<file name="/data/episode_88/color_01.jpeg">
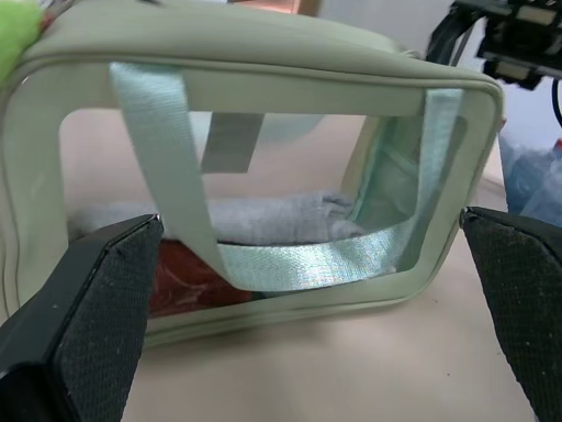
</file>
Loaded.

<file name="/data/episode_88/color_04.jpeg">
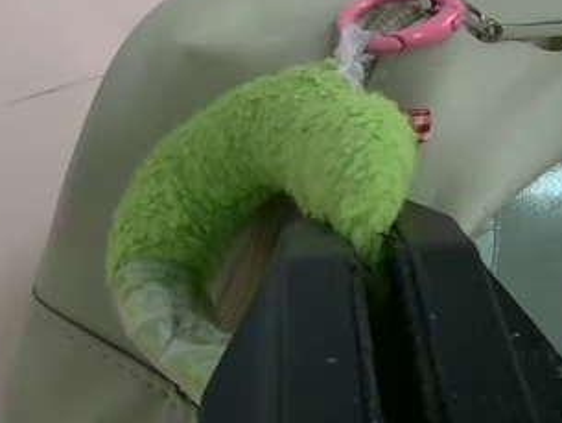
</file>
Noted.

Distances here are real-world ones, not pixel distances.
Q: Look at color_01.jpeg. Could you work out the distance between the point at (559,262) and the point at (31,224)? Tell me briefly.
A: About 6.8 in, straight-line.
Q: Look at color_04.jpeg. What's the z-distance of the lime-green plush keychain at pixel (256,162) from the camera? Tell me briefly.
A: Around 3.8 in.
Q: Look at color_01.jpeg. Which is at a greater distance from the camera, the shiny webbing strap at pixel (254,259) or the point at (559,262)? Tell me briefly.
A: The shiny webbing strap at pixel (254,259), by depth.
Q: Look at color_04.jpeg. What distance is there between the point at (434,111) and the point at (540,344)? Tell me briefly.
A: Roughly 2.4 in.
